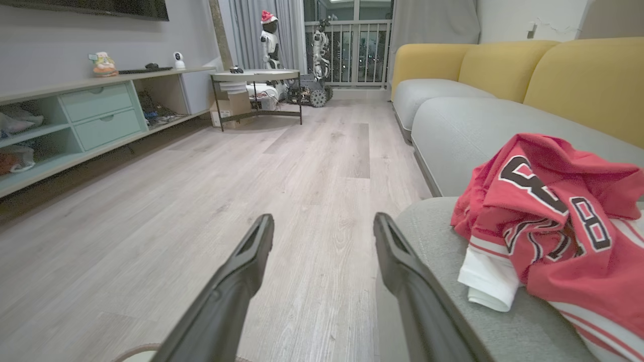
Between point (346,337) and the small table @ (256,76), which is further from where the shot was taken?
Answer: The small table @ (256,76)
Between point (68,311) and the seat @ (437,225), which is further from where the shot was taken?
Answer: Point (68,311)
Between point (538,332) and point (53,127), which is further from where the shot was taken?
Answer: Point (53,127)
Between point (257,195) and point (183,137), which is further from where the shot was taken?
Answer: Point (183,137)
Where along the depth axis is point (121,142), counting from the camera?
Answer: 1477 millimetres
